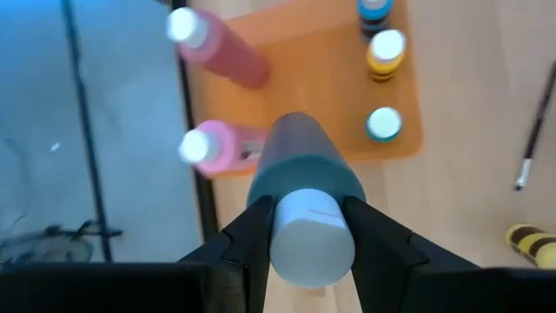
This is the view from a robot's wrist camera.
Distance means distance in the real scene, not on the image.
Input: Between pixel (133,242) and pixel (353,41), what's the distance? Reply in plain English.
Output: The segment joining pixel (133,242) and pixel (353,41) has a length of 1597 millimeters.
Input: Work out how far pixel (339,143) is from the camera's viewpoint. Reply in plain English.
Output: The distance from the camera to pixel (339,143) is 363 millimeters.
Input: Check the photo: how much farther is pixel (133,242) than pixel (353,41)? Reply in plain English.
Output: Subtracting the depth of pixel (353,41) from that of pixel (133,242) gives 1176 millimeters.
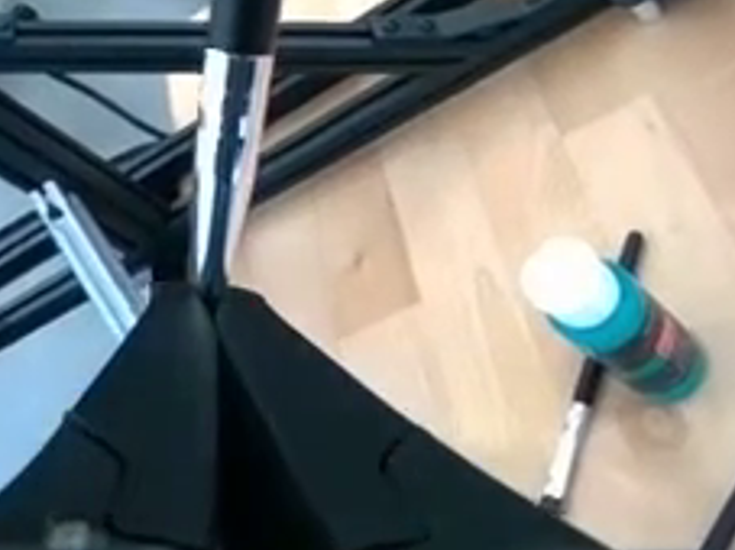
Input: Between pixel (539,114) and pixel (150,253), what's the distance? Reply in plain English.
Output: The segment joining pixel (539,114) and pixel (150,253) has a length of 247 millimeters.
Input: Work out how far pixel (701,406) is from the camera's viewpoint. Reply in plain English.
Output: The distance from the camera to pixel (701,406) is 470 millimeters.
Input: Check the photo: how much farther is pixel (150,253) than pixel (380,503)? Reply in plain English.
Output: Subtracting the depth of pixel (380,503) from that of pixel (150,253) gives 584 millimeters.
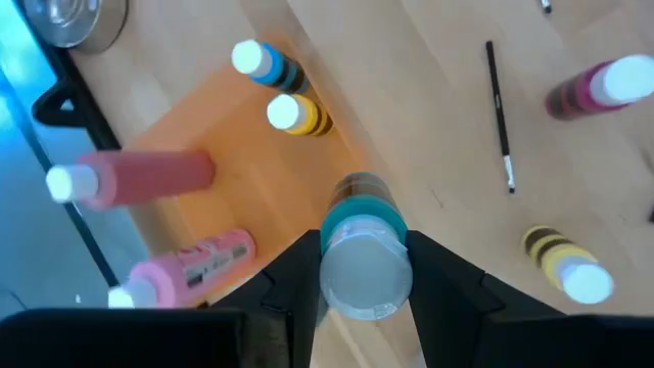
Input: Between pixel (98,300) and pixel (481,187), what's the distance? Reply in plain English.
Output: The segment joining pixel (98,300) and pixel (481,187) has a length of 1981 millimeters.
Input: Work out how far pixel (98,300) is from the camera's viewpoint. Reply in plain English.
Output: The distance from the camera to pixel (98,300) is 1670 millimeters.
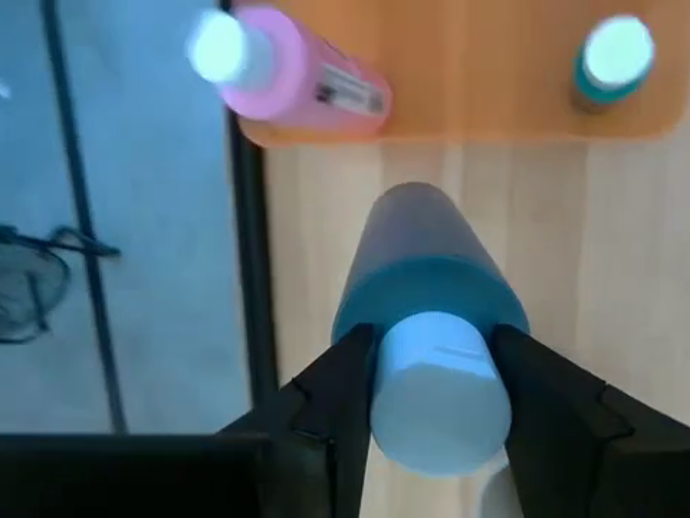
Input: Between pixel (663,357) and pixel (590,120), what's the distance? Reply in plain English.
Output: The segment joining pixel (663,357) and pixel (590,120) has a length of 164 millimeters.
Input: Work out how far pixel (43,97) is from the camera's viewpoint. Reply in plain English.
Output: The distance from the camera to pixel (43,97) is 1635 millimeters.
